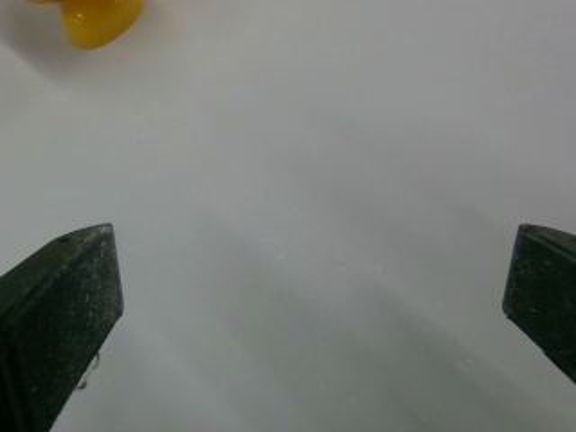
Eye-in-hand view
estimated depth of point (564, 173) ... 150 mm
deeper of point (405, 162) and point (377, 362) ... point (405, 162)
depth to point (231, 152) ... 165 mm
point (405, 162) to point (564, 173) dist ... 59 mm
